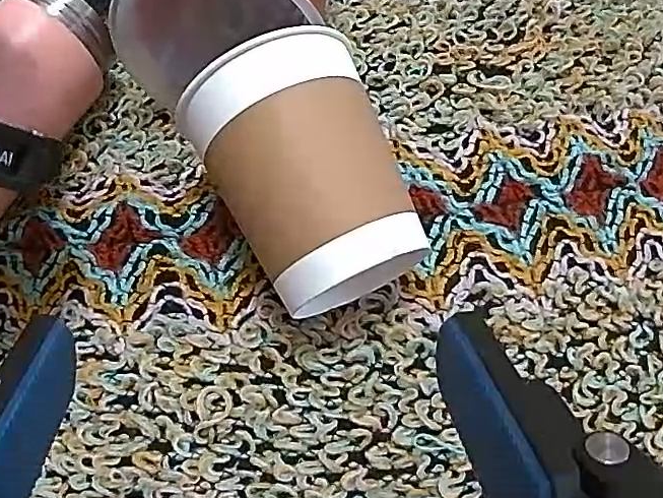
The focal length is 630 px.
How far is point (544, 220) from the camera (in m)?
0.232
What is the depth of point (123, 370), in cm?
22.5
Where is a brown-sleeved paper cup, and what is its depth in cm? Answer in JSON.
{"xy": [285, 131], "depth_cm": 19.7}
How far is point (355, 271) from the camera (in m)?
0.182
